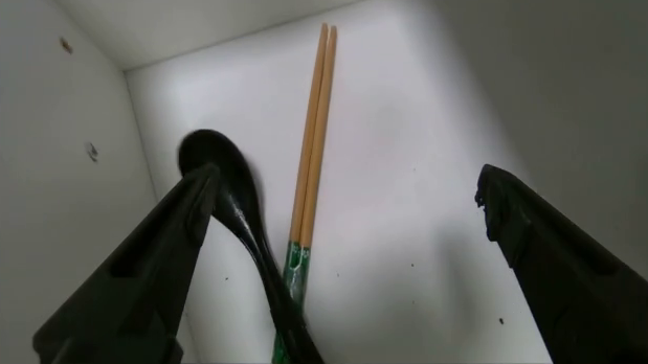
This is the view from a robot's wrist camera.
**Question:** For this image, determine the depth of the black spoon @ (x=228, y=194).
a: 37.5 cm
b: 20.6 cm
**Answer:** b

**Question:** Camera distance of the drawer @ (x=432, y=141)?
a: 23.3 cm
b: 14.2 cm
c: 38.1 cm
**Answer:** a

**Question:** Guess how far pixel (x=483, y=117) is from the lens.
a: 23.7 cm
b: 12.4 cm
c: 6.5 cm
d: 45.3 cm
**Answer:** a

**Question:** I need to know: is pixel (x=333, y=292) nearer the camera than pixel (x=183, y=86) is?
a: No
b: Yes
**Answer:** b

